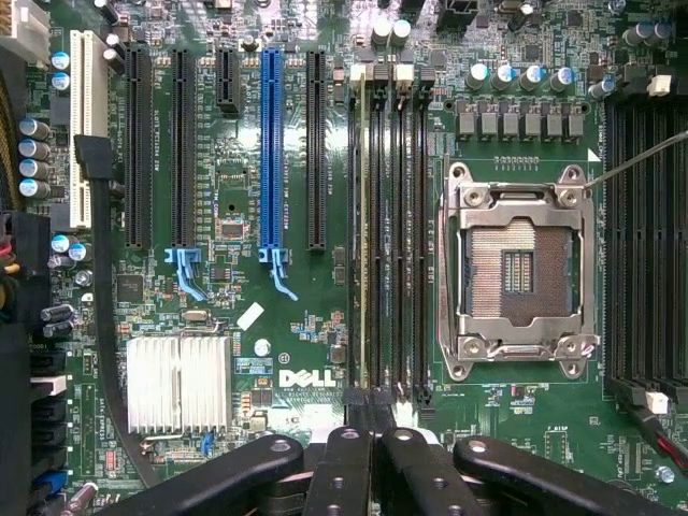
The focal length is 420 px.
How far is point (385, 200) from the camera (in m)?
0.20
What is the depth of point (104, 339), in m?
0.19
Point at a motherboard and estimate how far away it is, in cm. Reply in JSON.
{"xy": [352, 199], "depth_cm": 19.9}
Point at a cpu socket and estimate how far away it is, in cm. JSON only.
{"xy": [514, 247], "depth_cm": 20.0}
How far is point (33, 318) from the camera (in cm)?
18.5
